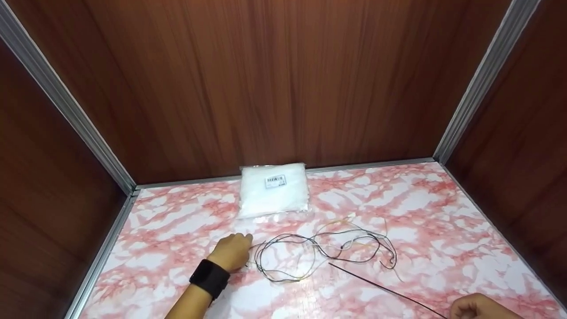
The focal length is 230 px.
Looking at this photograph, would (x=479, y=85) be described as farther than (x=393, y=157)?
No

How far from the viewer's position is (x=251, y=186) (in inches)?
30.94

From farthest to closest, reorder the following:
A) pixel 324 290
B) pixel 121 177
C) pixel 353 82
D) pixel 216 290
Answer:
pixel 121 177 → pixel 353 82 → pixel 324 290 → pixel 216 290

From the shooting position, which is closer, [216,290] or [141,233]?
[216,290]

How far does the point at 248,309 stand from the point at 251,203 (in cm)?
28.9

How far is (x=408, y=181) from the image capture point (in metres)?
0.81

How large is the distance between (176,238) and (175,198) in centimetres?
16.4

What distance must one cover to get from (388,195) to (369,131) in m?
0.23

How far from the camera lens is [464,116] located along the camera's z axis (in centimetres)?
77.3

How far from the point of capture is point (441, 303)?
532mm

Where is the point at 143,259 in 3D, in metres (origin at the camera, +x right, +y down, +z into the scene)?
(-0.382, 0.275, 0.655)

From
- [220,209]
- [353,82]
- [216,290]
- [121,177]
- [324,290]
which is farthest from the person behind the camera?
[121,177]

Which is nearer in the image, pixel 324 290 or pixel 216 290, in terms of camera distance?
pixel 216 290

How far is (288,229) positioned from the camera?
2.289 ft

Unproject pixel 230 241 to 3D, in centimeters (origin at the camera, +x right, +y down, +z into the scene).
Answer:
(-11.9, 19.6, 57.1)

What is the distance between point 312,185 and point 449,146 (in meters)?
0.53

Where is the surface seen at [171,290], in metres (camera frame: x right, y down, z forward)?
(-0.271, 0.326, 0.589)

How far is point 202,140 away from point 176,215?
26.0 centimetres

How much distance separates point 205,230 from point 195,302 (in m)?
0.27

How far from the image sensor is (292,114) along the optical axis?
75.5 centimetres

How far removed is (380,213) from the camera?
72.0cm

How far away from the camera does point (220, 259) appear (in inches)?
20.22

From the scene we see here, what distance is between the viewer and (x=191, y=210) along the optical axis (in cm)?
77.2
